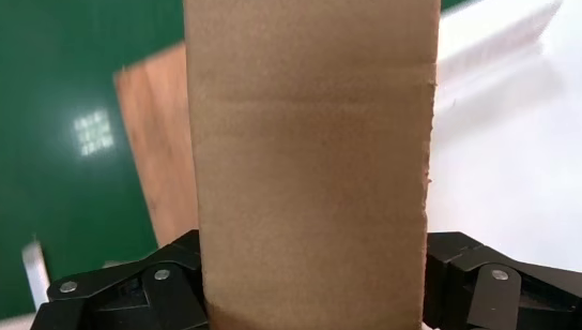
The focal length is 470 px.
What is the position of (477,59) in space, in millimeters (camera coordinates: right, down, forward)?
(233, -131, 593)

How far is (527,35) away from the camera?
1.902 ft

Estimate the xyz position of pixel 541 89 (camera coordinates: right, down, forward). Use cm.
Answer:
(31.5, -9.4, 59.3)

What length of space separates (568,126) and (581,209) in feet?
0.339

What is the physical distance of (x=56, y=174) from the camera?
846 millimetres

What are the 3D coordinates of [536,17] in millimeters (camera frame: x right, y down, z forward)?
(282, -168, 546)

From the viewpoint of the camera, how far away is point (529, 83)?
59.7 centimetres

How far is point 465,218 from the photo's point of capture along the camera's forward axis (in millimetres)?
601

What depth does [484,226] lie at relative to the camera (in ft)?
1.953

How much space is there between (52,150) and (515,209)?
770mm

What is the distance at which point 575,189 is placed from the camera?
57.6 centimetres

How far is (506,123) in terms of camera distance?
600 mm

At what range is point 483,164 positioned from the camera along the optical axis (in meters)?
0.601

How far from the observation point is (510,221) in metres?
0.589

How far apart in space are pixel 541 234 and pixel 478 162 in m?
0.118
